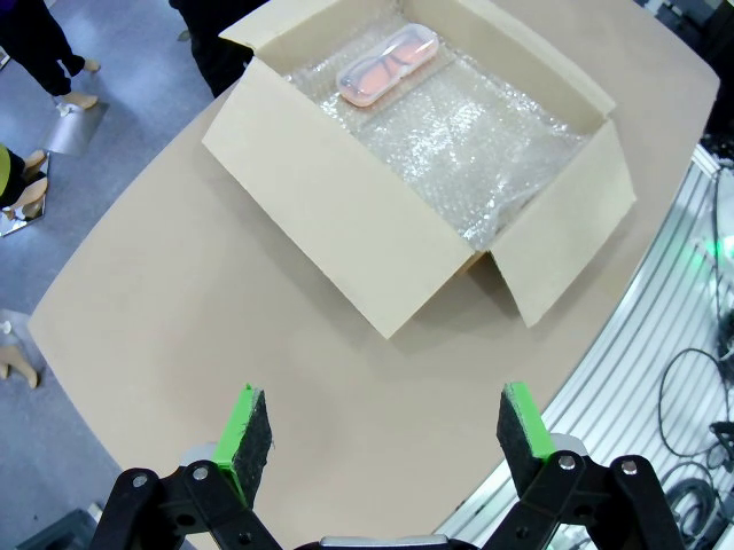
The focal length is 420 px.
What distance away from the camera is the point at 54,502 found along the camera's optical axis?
1.20 meters

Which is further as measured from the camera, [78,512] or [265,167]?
[78,512]

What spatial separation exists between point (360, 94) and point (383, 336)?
0.31 m

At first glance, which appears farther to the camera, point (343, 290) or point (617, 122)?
point (617, 122)

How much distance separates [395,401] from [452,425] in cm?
7.2

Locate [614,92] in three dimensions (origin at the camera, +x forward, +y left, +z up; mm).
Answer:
(534, -396, 303)

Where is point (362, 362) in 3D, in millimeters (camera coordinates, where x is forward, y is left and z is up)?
(461, 4, -91)

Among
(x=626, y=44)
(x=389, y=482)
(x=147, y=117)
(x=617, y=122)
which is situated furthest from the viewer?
(x=147, y=117)

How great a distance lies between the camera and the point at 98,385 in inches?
17.96

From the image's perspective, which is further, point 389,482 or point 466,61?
point 466,61

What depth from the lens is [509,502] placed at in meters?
0.52

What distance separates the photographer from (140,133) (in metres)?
1.53

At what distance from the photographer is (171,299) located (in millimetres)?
478

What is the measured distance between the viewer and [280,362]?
46.2 cm

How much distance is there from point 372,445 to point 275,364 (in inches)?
5.60

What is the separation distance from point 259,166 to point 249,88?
0.10m

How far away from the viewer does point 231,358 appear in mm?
463

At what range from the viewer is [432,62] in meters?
0.53

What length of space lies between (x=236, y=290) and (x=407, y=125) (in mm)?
296

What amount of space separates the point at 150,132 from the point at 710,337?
1980 millimetres

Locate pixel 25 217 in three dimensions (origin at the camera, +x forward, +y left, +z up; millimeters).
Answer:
(1447, 1580, 298)

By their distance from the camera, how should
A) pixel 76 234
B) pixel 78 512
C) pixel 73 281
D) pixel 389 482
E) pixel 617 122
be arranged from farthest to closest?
1. pixel 76 234
2. pixel 78 512
3. pixel 617 122
4. pixel 73 281
5. pixel 389 482

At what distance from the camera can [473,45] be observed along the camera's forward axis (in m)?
0.50
